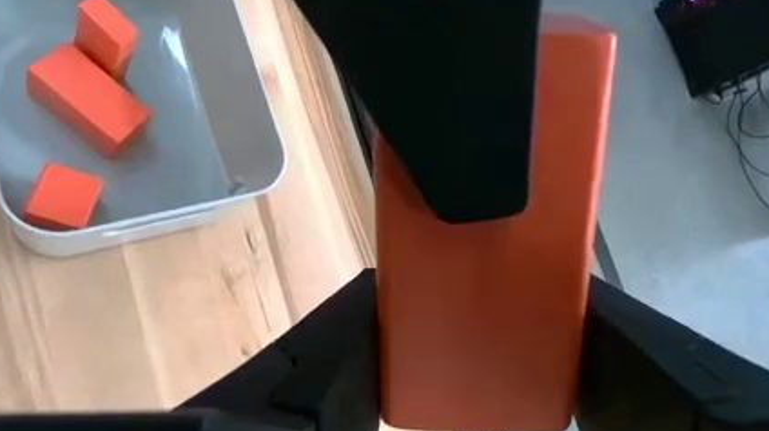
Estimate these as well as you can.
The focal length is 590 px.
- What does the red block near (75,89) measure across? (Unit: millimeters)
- 37 millimeters
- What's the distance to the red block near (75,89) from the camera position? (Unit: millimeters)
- 343 millimeters
